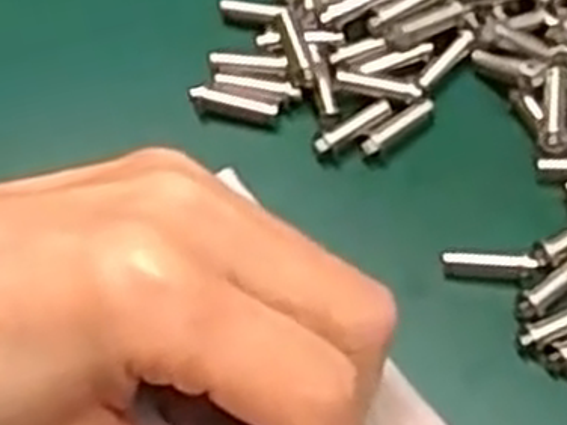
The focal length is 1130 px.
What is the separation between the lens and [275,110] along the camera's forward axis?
27.7cm

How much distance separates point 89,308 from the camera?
0.598 feet

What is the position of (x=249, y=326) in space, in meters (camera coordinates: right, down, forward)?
(-0.005, 0.019, 0.187)

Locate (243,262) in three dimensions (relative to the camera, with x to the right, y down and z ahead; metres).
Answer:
(-0.007, 0.009, 0.199)

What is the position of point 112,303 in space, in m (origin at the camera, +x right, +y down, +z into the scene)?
(-0.026, 0.014, 0.181)

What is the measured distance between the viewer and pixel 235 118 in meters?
0.277

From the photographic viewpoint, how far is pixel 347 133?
269 mm

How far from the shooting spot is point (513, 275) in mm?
250

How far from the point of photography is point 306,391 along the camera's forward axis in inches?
7.47

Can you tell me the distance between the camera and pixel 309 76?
27.5 cm

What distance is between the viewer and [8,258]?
192 mm

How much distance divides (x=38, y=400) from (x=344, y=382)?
0.166 feet

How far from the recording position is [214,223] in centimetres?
19.9
